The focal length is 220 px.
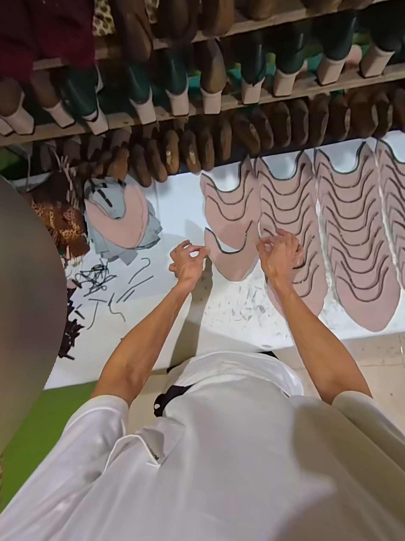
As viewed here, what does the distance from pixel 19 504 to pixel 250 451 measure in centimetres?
21.1

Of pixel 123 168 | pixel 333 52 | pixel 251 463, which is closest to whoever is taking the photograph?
pixel 251 463

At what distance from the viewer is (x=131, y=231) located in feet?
2.25

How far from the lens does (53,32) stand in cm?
39.5

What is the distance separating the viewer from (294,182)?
67.1 cm

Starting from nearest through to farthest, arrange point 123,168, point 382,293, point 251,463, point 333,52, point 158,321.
1. point 251,463
2. point 158,321
3. point 333,52
4. point 382,293
5. point 123,168

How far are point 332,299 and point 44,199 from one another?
90.9 cm

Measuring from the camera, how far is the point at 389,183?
65.0 centimetres

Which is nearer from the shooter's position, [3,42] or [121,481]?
[121,481]

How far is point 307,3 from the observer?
40.6 cm

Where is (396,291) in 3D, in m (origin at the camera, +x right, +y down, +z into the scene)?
(0.544, 0.058, 0.629)

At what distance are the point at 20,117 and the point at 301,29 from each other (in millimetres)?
764

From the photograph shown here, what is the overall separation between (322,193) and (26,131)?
34.27 inches

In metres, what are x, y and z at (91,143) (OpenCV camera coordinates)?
(-0.378, -0.434, 0.765)

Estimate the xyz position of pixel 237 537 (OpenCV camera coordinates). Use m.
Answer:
(0.024, 0.182, 0.152)

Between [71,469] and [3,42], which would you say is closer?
[71,469]

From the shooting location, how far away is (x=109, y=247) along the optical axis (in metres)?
0.70

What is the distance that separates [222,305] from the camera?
2.231 feet

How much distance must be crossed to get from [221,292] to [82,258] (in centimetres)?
45.8

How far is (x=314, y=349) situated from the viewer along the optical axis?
1.313 ft

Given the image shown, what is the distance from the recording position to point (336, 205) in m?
0.66

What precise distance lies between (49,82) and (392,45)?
0.80 metres

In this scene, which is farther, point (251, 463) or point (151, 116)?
point (151, 116)
